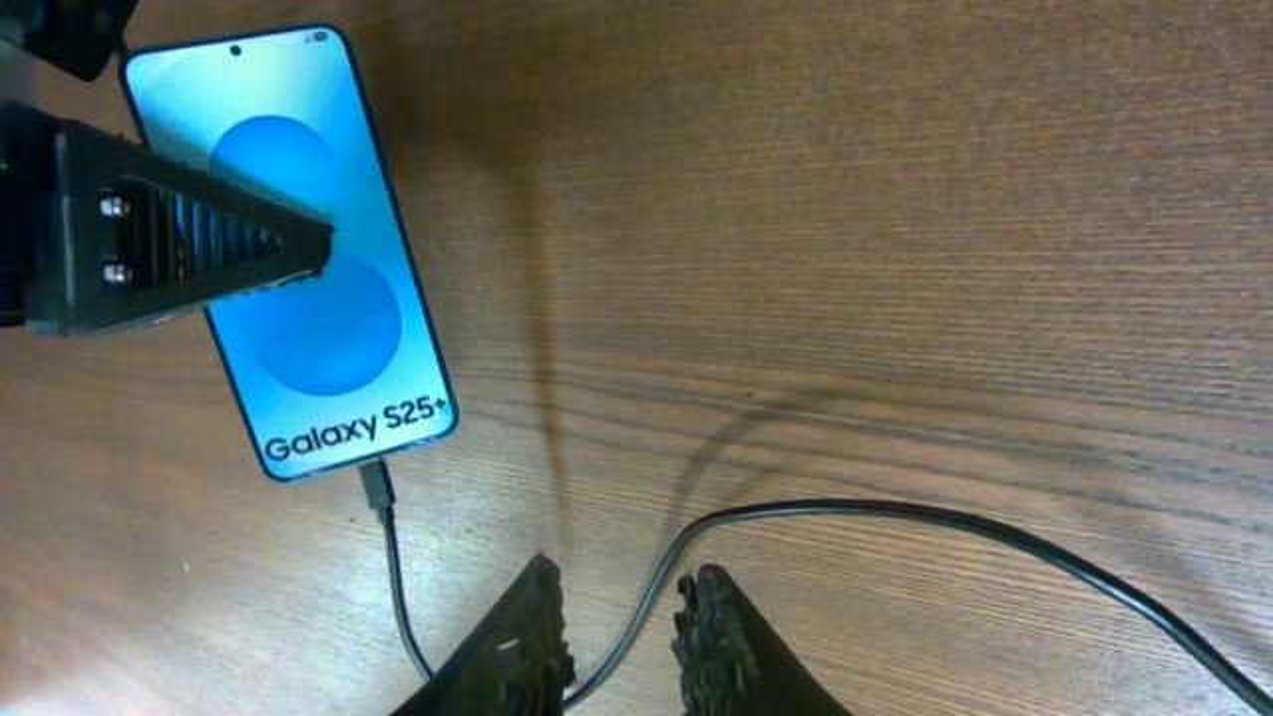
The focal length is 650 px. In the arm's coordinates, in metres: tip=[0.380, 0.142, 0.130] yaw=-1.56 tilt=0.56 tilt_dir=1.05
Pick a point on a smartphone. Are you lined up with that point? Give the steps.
Smartphone: at (249, 102)
Going straight down, the gripper lands at: (829, 406)
Error right in the image: about -0.184 m
Error up in the image: about 0.100 m
Image right, in the arm's axes = (cos(yaw), sin(yaw)) = (cos(-1.56), sin(-1.56)) = (0.011, -1.000)
Image up, in the arm's axes = (-sin(yaw), cos(yaw)) = (1.000, 0.011)
Move = error right * image right + error up * image up = -0.184 * (0.011, -1.000) + 0.100 * (1.000, 0.011) = (0.098, 0.185) m
New position = tip + move = (0.380, 0.142) + (0.098, 0.185) = (0.478, 0.327) m
Distance to move = sqrt(0.098^2 + 0.185^2) = 0.209 m
Lined up (within 0.02 m)? 0.209 >= 0.02, so no
